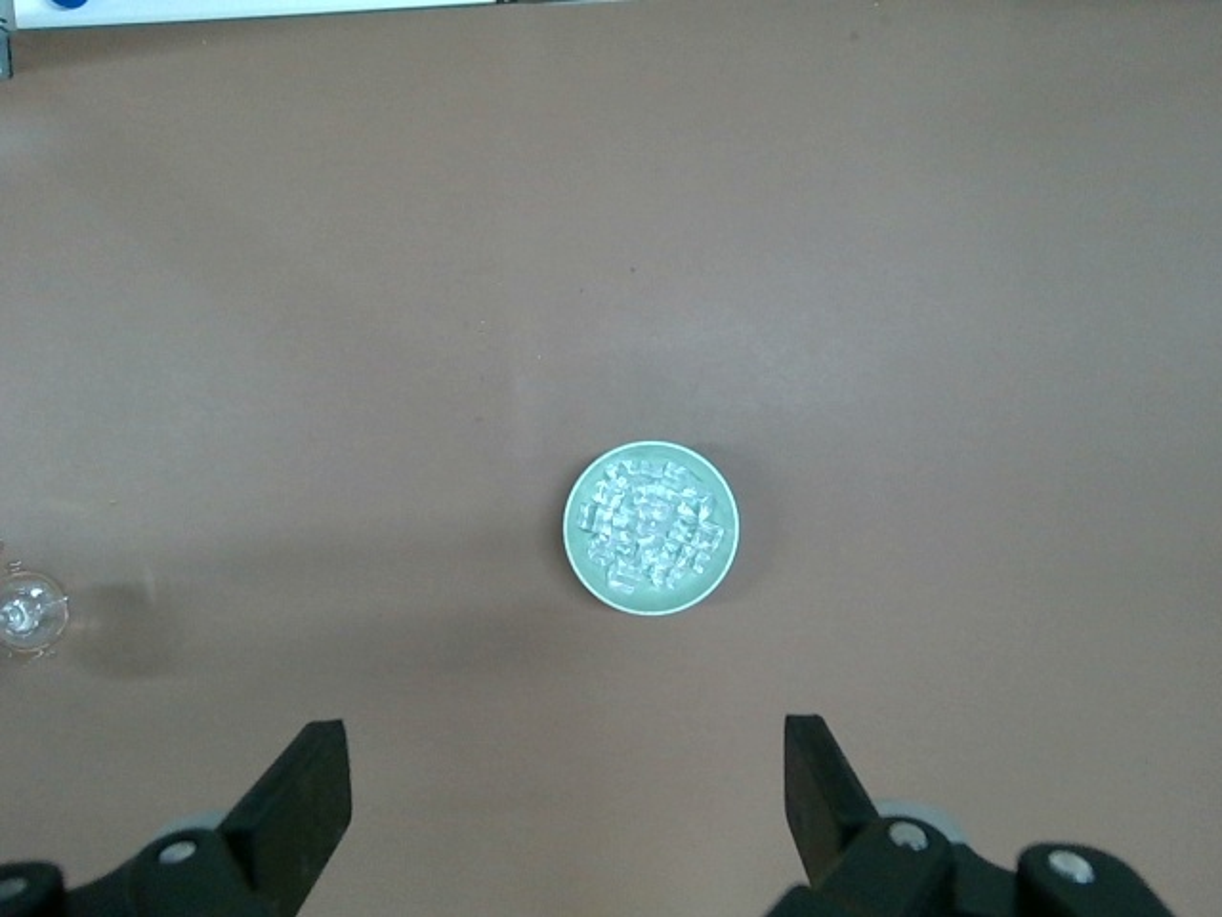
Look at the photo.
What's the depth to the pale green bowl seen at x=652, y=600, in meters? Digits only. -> 0.589
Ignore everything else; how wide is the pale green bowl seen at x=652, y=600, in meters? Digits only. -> 0.136
